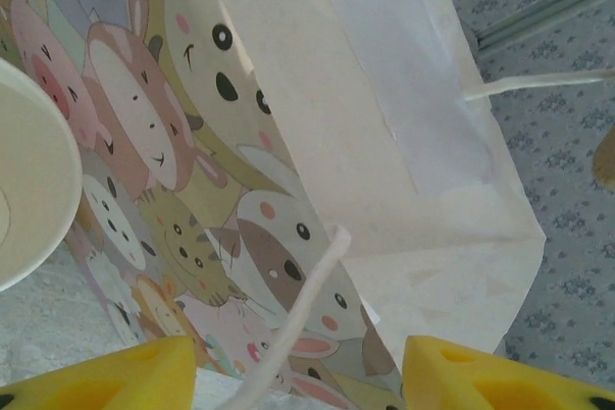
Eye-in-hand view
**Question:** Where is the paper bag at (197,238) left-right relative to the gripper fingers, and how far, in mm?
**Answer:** Laterally, the paper bag at (197,238) lies away from the gripper tips by 36 millimetres left.

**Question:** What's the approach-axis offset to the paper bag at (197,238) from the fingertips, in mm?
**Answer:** Along the gripper's pointing direction, the paper bag at (197,238) lies ahead of the fingertips by 53 millimetres.

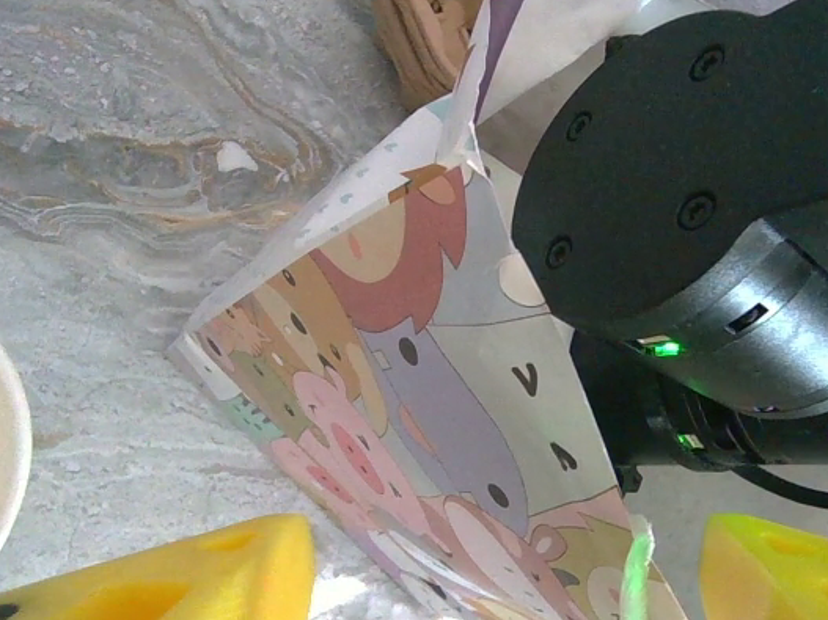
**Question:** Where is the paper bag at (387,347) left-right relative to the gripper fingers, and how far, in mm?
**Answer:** Laterally, the paper bag at (387,347) lies away from the gripper tips by 29 millimetres left.

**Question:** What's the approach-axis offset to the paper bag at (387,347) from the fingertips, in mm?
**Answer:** Along the gripper's pointing direction, the paper bag at (387,347) lies ahead of the fingertips by 63 millimetres.

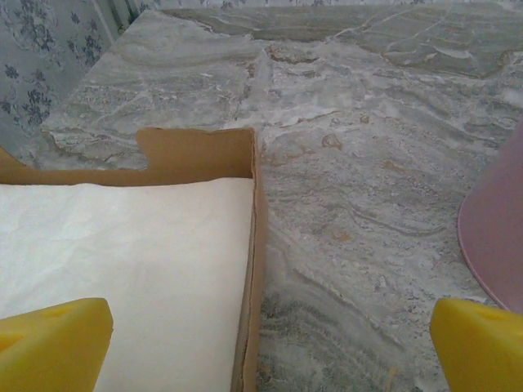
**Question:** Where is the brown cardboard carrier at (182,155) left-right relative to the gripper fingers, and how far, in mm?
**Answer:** Laterally, the brown cardboard carrier at (182,155) lies away from the gripper tips by 45 millimetres left.

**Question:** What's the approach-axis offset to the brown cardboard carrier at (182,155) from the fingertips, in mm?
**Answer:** Along the gripper's pointing direction, the brown cardboard carrier at (182,155) lies ahead of the fingertips by 87 millimetres.

